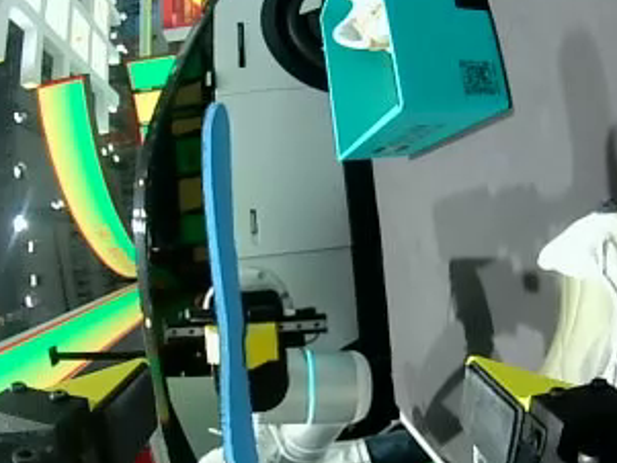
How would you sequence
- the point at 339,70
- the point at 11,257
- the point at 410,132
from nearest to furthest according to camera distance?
the point at 410,132 < the point at 339,70 < the point at 11,257

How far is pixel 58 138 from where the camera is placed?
6013 mm

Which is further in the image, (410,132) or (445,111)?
(410,132)

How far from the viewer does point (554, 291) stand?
413 millimetres

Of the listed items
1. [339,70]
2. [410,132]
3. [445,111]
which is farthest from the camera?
[339,70]

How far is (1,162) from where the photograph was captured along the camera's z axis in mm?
5411

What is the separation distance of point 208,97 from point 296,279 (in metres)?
1.33

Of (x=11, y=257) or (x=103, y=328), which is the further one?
(x=103, y=328)

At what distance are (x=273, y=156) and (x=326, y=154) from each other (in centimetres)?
34.9

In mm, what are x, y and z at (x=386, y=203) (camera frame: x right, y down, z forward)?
(181, -64, 1002)

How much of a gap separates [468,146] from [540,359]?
30.6cm

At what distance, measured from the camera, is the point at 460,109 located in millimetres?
451

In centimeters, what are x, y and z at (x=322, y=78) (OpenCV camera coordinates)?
(9.5, -101.9, 278.1)

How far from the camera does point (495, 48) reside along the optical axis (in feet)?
1.47

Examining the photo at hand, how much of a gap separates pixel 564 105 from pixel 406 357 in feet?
2.41

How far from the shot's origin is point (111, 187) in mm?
6324

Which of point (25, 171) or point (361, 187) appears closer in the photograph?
point (361, 187)

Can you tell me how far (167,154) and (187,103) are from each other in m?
0.37

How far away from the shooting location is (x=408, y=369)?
0.97 metres

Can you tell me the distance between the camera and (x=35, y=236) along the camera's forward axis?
6.14 m

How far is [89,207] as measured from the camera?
6.23m

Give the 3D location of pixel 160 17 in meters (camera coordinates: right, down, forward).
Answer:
(-2.367, -3.398, 6.062)

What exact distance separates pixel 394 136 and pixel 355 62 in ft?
0.94
